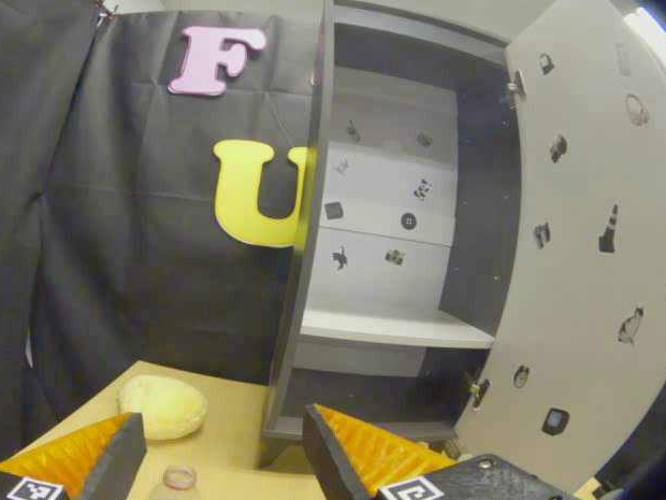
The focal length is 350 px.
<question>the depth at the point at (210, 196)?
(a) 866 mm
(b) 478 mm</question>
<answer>(a) 866 mm</answer>
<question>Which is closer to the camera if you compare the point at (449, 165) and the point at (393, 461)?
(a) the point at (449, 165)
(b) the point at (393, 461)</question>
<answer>(b) the point at (393, 461)</answer>
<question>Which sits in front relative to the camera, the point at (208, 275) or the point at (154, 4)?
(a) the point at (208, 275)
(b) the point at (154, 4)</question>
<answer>(a) the point at (208, 275)</answer>
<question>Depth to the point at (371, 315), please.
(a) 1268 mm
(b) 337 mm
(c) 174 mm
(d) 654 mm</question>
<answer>(d) 654 mm</answer>
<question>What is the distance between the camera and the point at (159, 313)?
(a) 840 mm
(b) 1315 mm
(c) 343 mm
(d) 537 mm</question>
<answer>(a) 840 mm</answer>
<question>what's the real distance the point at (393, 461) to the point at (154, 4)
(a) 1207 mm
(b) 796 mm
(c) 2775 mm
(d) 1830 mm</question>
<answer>(c) 2775 mm</answer>
